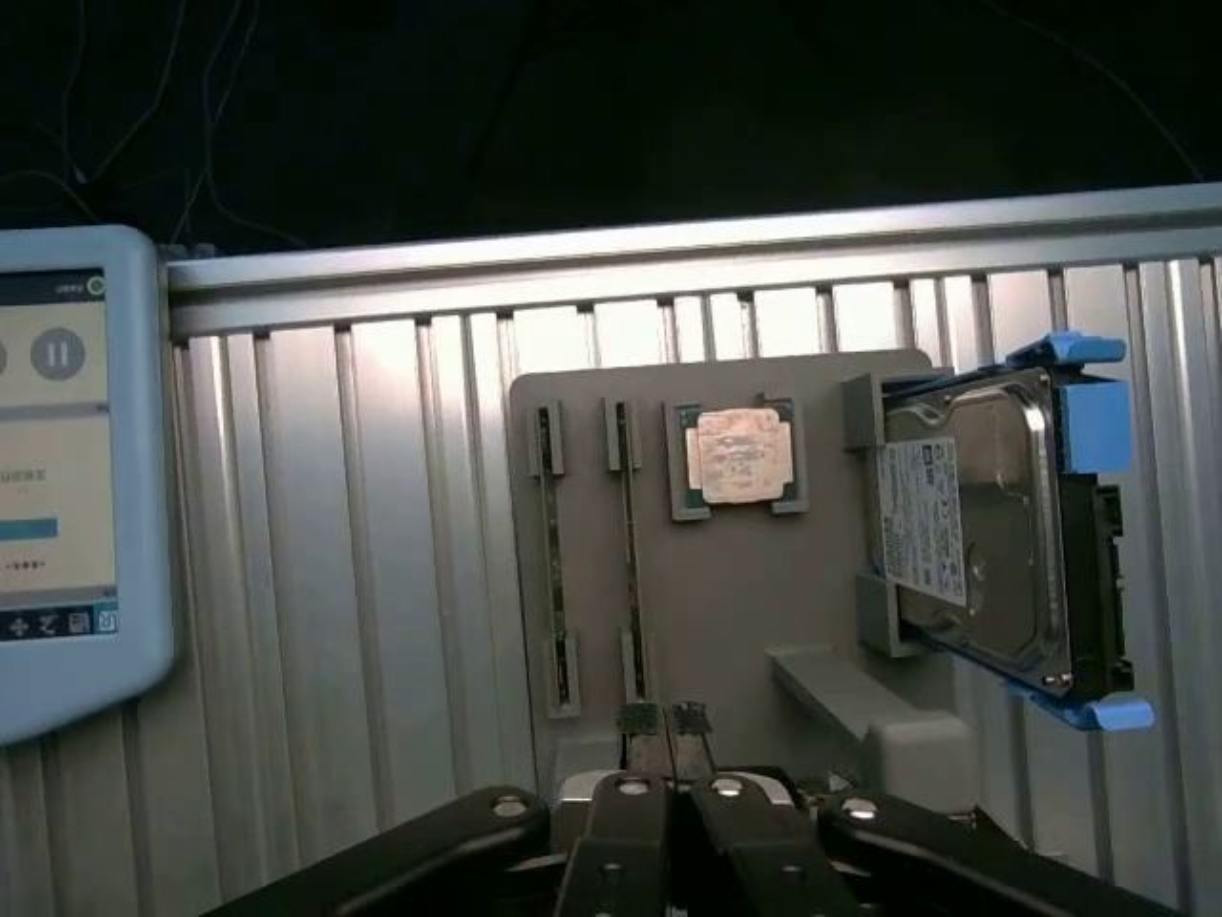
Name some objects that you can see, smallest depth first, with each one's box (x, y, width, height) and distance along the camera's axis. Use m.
hard disk drive: [876, 367, 256, 336], 0.248 m
light blue tablet device: [0, 227, 174, 518], 0.329 m
computer processor chip: [685, 407, 109, 97], 0.351 m
gray plastic holder tray: [508, 350, 445, 439], 0.364 m

